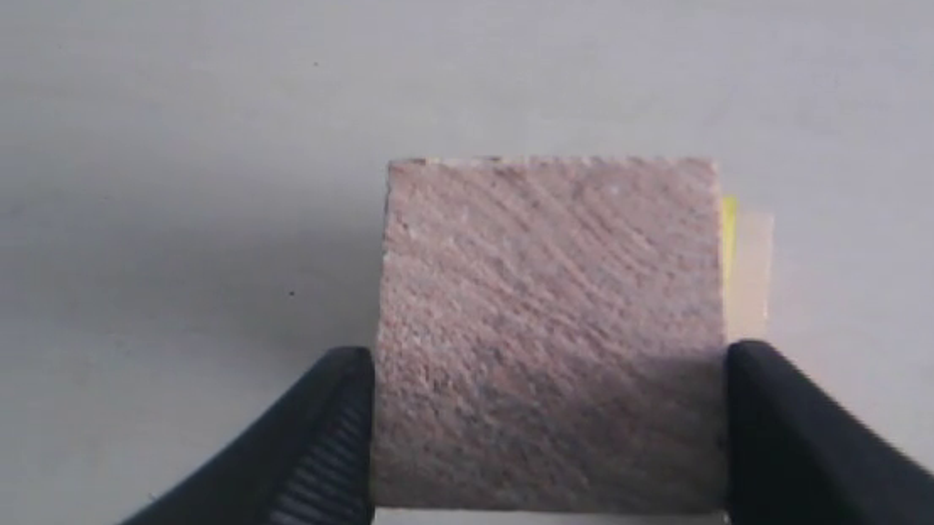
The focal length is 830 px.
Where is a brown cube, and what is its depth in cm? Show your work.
Location: (549, 346)
Edge pixels: (546, 509), (550, 158)
Apparent size = sqrt((550 - 546)**2 + (509 - 158)**2) = 351 px
True size ~ 4.5 cm
Depth = focal length * true size / apparent size = 830 * 4.5 / 351 = 10.6 cm
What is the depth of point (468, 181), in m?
0.115
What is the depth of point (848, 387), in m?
0.285
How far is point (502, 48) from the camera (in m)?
0.341
